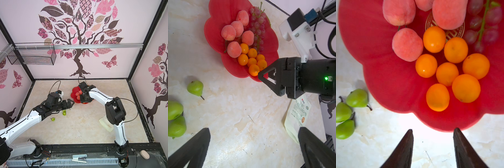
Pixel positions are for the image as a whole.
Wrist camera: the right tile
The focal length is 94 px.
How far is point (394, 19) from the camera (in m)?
0.12
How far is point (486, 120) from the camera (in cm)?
16.0
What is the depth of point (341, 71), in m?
0.19
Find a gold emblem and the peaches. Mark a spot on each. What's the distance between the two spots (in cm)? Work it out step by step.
Gold emblem: at (454, 33), depth: about 14.1 cm
Peaches: at (447, 12), depth: about 10.9 cm
Difference in the image plane: about 1.6 cm
Depth difference = 14.1 - 10.9 = 3.2 cm
Distance = sqrt(difference in the image plane^2 + depth difference^2) = sqrt(1.6^2 + 3.2^2) = 3.6 cm
